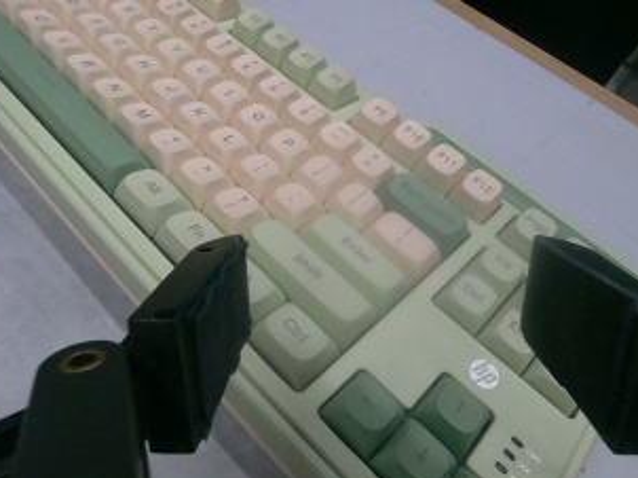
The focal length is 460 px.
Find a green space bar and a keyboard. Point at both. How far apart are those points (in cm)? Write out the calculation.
Green space bar: at (79, 125), depth ≈ 16.5 cm
Keyboard: at (193, 132), depth ≈ 17.9 cm
Difference across the image ≈ 3.7 cm
Depth difference = 17.9 - 16.5 = 1.4 cm
Straight-line distance = √(difference across the image² + depth difference²) = √(3.7² + 1.4²) = 4.0 cm
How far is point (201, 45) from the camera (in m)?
0.215
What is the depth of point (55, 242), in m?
0.164
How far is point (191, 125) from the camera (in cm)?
18.0
